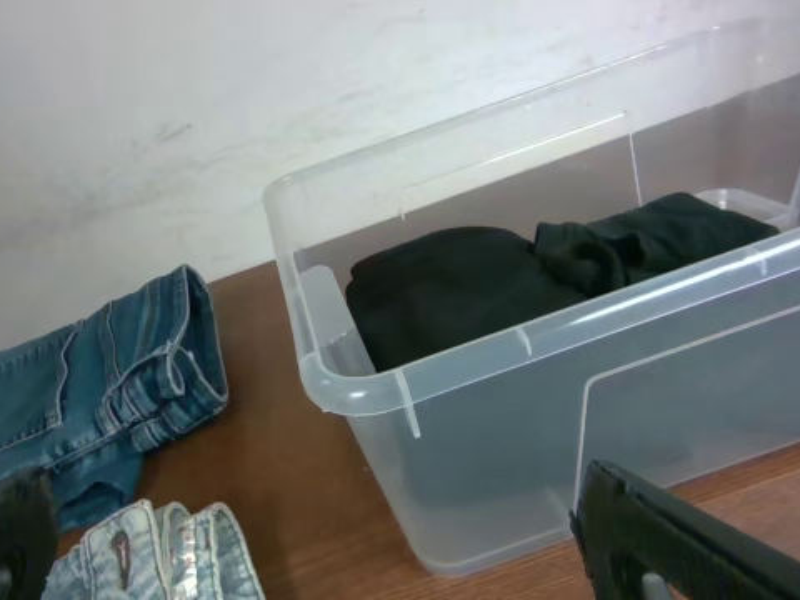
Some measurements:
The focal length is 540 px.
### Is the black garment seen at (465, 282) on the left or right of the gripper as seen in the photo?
From what I can see, right.

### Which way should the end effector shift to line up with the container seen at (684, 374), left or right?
From what I can see, right.

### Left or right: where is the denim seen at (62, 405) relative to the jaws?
left

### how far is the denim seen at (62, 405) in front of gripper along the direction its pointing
26 centimeters along the approach axis.

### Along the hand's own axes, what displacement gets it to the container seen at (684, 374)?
In the gripper's own frame, the offset from the fingertips to the container seen at (684, 374) is 14 centimeters to the right, 4 centimeters down and 10 centimeters forward.

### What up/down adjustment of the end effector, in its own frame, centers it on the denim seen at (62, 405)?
The TCP, moving up or down in the gripper's frame to center on the denim seen at (62, 405), needs to go 18 centimeters down.

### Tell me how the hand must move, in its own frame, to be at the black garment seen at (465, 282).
The gripper should go 10 centimeters to the right, 8 centimeters down and 27 centimeters forward.

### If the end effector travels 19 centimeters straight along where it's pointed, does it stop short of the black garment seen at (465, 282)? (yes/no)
Yes

